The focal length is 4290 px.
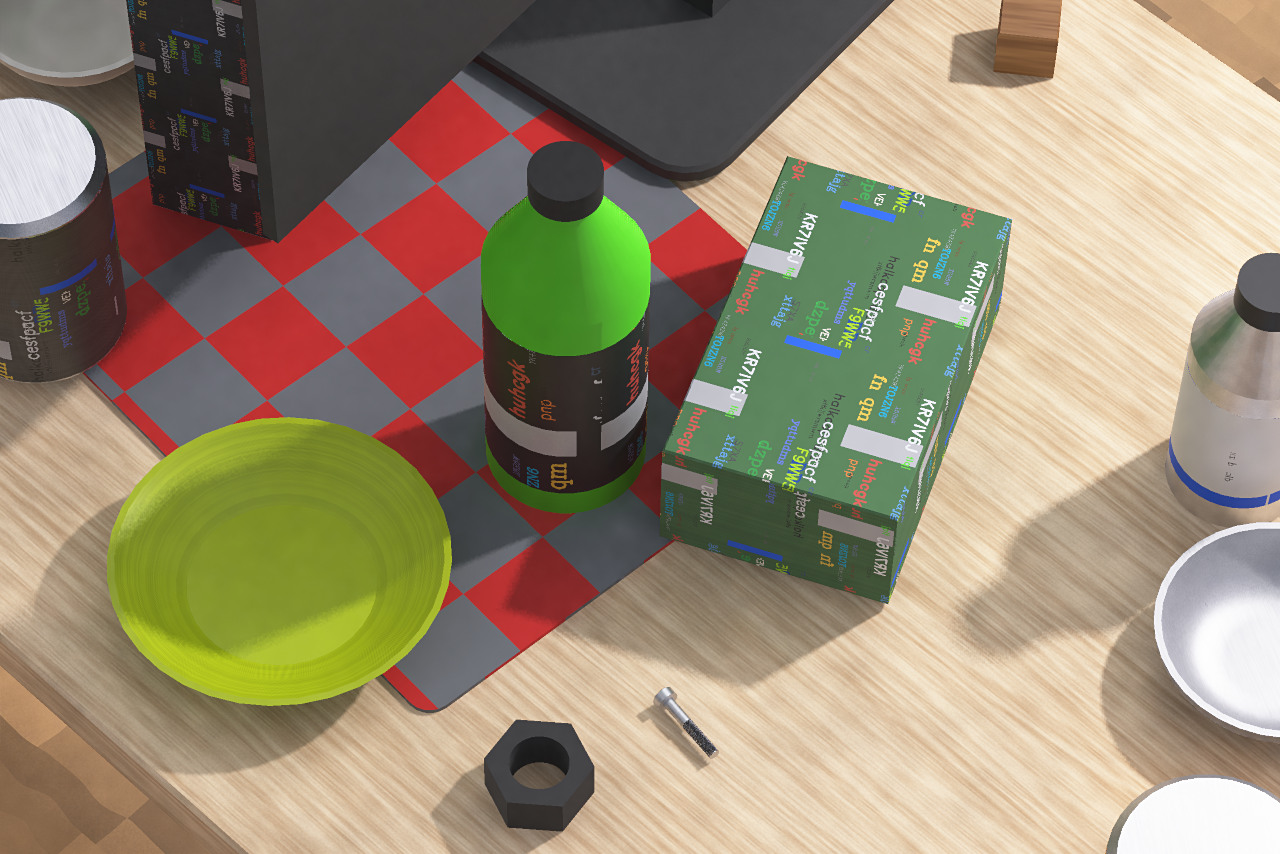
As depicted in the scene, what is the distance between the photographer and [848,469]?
68.48 inches

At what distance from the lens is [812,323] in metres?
1.78

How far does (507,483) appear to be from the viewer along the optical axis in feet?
5.91

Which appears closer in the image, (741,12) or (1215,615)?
(1215,615)

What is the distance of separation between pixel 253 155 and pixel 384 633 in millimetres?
225

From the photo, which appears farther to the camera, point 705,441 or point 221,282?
point 221,282

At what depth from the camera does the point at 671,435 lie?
1748 millimetres

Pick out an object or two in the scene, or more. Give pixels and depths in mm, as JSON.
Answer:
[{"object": "nut", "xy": [535, 749], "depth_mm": 1726}, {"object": "bolt", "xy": [684, 720], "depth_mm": 1739}]

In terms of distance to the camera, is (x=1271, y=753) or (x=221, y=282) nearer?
(x=1271, y=753)

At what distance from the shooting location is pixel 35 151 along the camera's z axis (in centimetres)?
176.9

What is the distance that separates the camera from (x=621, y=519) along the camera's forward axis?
180.1 cm

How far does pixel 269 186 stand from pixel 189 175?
0.13 metres

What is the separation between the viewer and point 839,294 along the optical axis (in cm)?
179.0

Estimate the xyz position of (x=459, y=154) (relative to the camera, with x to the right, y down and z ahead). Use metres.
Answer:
(-0.080, -0.121, 1.912)

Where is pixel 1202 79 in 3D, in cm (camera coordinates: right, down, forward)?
(25.5, -15.7, 194.5)

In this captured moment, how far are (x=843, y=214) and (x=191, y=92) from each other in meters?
0.28

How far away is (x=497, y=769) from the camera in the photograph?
5.608 ft

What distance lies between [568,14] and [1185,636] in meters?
0.42
